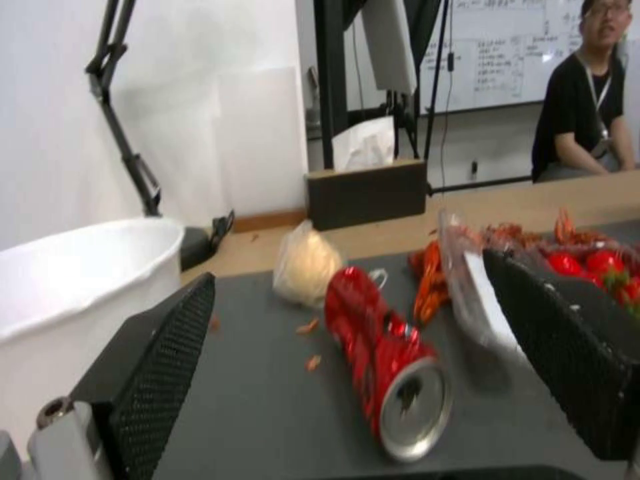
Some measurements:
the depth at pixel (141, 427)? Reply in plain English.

Looks like 3 inches.

